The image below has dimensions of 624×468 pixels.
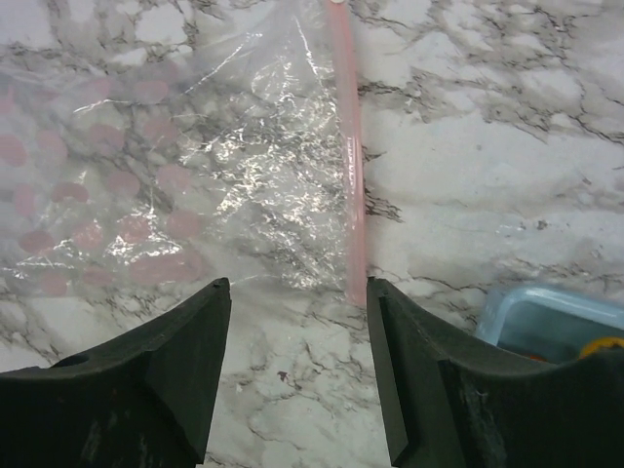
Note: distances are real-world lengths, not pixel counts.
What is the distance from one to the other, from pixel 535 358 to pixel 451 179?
150 mm

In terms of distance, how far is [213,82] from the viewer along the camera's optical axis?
351 mm

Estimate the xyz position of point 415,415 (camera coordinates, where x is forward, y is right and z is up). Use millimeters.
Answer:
(81, 21, -38)

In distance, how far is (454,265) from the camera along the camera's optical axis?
0.301 m

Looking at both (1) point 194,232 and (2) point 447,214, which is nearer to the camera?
(2) point 447,214

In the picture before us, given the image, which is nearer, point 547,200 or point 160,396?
point 160,396

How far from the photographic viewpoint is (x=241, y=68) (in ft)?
1.129

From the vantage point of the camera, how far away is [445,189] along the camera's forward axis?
302 mm

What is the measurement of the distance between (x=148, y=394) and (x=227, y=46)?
343 mm

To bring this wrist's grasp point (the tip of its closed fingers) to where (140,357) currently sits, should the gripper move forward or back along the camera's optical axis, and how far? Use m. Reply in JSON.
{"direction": "back", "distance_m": 0.073}

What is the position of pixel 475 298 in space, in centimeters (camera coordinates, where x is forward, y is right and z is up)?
(29.8, 12.6, -4.9)

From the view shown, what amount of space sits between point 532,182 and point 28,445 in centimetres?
31.9

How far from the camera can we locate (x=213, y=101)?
0.352 m

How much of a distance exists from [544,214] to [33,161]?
19.51 inches

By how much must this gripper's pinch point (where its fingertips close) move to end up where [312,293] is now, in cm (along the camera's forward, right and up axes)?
(18.2, 0.4, -3.0)

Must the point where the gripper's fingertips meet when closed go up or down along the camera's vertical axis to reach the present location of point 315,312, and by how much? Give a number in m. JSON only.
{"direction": "down", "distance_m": 0.046}

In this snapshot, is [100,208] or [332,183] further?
[100,208]

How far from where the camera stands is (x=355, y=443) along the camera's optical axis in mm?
324

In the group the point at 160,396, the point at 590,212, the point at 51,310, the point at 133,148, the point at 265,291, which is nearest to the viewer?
the point at 160,396

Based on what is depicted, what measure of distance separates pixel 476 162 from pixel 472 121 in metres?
0.032

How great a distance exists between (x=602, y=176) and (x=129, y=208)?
1.334ft

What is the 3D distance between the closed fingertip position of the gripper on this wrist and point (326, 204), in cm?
18.4

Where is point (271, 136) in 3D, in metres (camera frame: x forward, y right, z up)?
(0.338, -0.038, 0.089)

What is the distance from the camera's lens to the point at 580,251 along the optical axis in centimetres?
27.9

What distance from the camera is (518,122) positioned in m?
0.288

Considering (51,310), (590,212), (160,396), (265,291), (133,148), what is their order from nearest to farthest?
1. (160,396)
2. (590,212)
3. (265,291)
4. (133,148)
5. (51,310)

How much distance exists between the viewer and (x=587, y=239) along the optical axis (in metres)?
0.278
